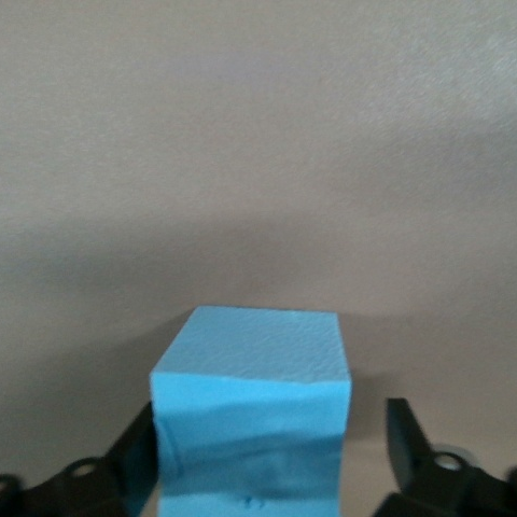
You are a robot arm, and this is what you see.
<question>Sideways adjustment for the blue block at [251, 415]? Reply in plain English.</question>
<answer>From here, 0.6 cm left.</answer>
